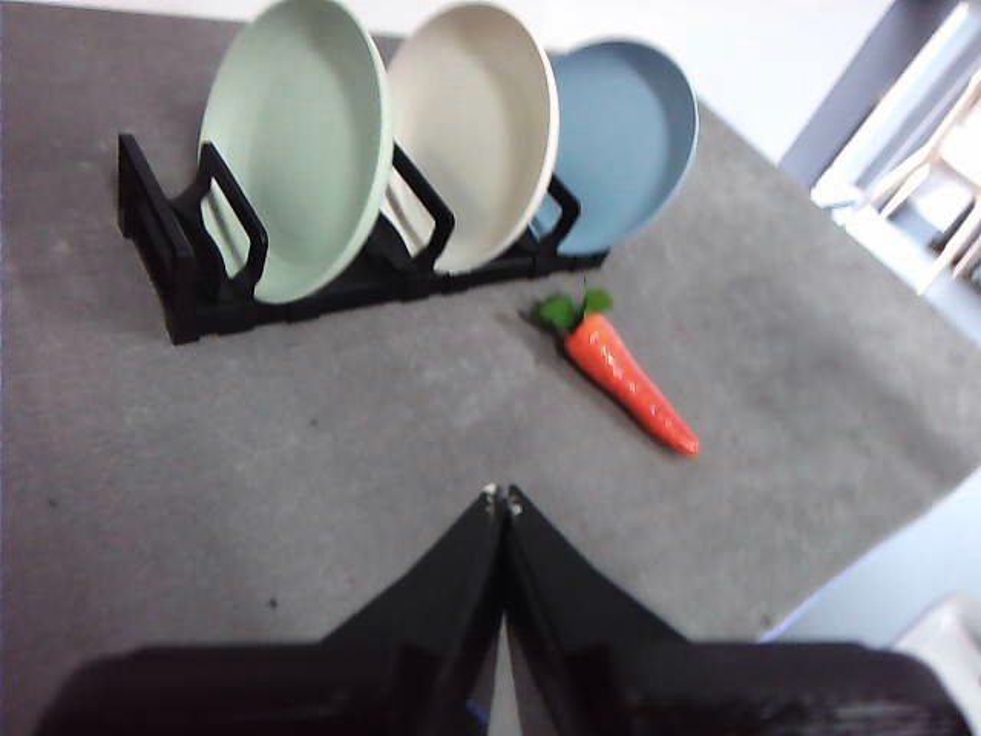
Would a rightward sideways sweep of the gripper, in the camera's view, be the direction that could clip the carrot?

Yes.

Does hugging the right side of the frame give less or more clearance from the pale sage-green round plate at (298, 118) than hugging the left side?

More.

